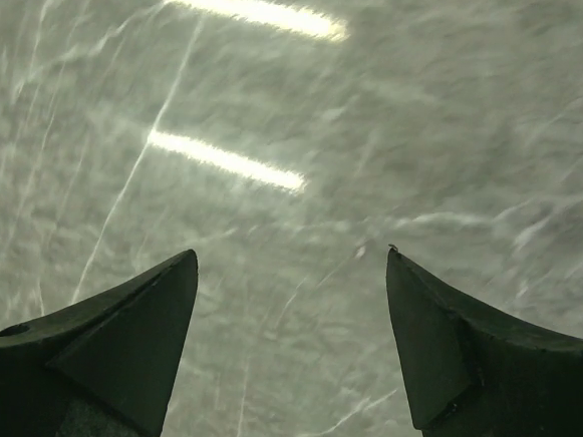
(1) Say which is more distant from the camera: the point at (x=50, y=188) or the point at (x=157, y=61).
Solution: The point at (x=50, y=188), it's more distant.
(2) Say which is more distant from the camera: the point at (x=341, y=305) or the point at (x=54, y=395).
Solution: The point at (x=341, y=305), it's more distant.
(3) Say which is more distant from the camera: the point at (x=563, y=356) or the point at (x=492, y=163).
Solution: The point at (x=492, y=163), it's more distant.
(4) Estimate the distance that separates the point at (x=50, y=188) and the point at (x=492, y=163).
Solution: Looks like 31.4 cm.
